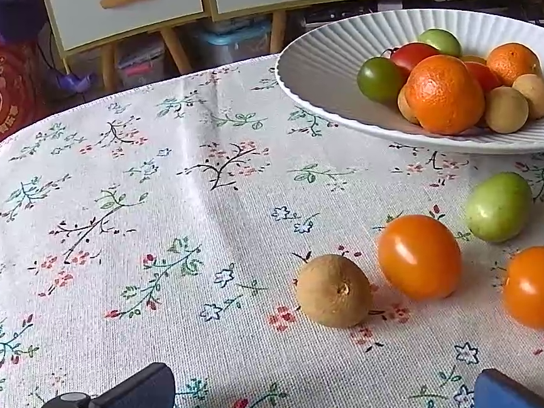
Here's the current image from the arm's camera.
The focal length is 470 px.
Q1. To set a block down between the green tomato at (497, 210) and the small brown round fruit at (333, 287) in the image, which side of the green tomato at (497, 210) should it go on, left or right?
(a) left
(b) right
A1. a

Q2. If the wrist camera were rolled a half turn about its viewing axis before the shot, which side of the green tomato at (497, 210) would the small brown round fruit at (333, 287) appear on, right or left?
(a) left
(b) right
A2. b

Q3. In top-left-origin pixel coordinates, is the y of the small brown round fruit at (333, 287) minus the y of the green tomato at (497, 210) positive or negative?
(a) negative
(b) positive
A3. b

